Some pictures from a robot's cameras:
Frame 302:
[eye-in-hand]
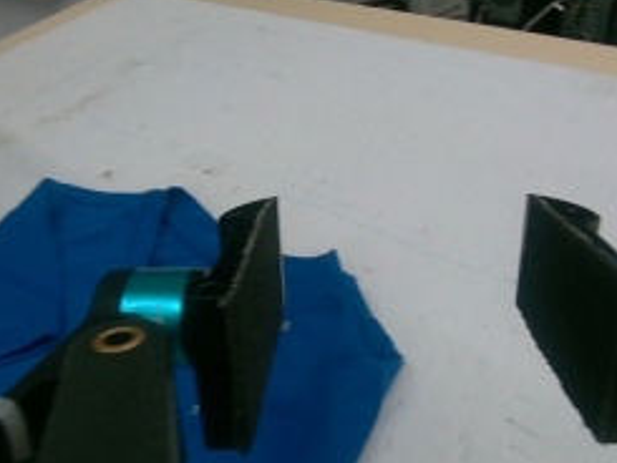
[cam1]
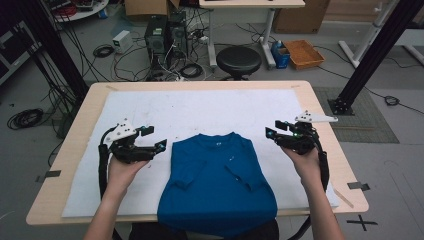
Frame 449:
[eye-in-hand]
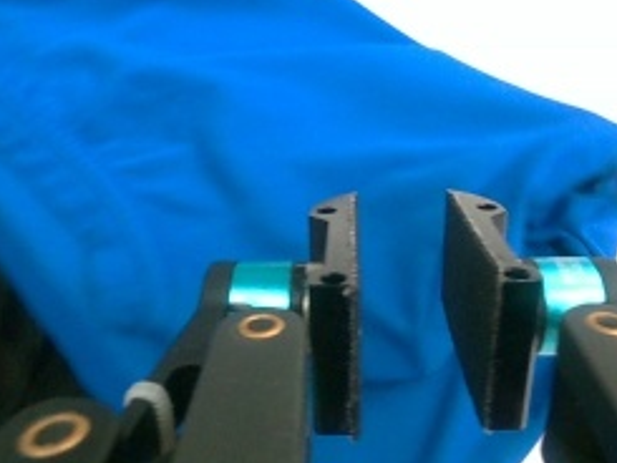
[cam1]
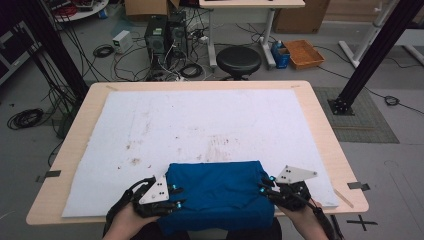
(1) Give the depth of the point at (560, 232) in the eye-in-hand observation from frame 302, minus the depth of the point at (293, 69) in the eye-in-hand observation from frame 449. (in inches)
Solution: -4.3 in
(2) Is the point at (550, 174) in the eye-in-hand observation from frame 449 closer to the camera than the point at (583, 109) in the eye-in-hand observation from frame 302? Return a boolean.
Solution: True
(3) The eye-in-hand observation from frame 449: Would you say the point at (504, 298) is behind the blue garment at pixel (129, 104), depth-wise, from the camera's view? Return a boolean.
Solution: False
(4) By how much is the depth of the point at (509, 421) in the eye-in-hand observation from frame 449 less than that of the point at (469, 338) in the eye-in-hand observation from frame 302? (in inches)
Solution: 5.9 in
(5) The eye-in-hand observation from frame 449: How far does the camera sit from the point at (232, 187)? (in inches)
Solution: Approximately 7.0 in
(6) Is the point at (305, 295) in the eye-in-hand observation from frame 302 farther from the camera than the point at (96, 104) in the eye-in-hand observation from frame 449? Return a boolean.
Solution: True
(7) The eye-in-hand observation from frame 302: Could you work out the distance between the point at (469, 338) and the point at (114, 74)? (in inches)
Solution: Approximately 16.2 in
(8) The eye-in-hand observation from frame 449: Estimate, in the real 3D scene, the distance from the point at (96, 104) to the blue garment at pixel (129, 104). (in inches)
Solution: Approximately 0.5 in
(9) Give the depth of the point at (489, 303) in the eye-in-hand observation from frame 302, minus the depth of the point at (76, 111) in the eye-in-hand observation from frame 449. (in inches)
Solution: 1.8 in
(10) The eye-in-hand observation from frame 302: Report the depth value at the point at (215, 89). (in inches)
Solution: Approximately 17.7 in
